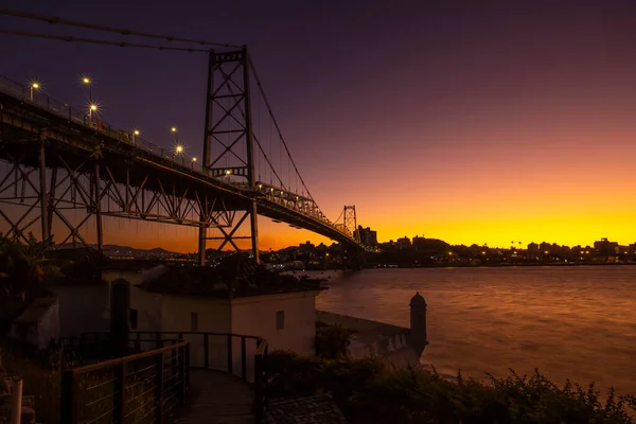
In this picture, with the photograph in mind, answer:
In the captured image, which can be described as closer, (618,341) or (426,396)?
(426,396)

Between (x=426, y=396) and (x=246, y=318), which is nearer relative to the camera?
(x=426, y=396)

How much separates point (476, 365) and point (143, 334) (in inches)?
922

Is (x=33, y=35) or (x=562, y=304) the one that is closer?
(x=33, y=35)

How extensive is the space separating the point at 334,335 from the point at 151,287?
23.8 ft

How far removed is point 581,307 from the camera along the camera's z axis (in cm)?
6362

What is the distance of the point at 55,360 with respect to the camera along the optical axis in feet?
37.0

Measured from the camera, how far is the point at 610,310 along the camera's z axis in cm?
6106

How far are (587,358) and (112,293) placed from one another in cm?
3354

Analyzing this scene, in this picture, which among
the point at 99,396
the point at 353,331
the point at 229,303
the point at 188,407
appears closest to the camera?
the point at 99,396

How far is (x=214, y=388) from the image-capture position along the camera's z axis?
31.9ft

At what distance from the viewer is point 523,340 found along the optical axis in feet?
131

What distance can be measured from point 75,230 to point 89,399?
78.7ft

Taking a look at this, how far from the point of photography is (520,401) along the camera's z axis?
7664 mm

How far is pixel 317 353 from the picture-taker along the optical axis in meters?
16.9

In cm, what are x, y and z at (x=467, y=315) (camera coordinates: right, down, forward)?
(1921, 1324, 5641)

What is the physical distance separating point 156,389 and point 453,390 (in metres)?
5.56

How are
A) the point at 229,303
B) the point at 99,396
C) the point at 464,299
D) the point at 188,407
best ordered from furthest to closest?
the point at 464,299 → the point at 229,303 → the point at 188,407 → the point at 99,396

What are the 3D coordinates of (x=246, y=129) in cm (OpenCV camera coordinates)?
(-930, -1067, 5722)

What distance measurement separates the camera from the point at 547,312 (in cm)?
5919

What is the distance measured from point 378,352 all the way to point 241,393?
41.5ft

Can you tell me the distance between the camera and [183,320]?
47.9ft

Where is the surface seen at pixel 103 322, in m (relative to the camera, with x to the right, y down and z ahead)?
(-8.56, 4.42, 17.56)
